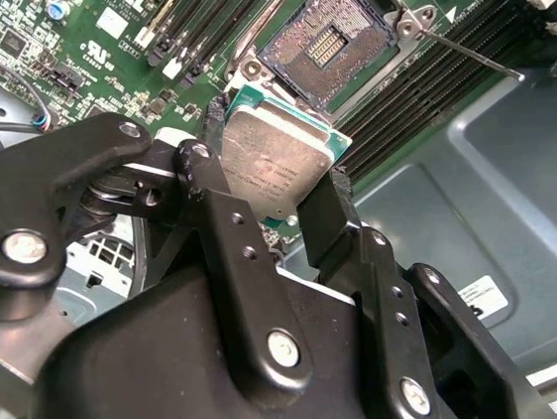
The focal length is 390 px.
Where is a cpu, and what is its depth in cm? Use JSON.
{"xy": [269, 146], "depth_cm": 13.9}
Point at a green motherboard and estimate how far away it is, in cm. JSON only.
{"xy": [76, 2], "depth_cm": 20.3}
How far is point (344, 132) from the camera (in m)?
0.24
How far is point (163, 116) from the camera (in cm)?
23.9
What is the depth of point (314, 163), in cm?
13.9
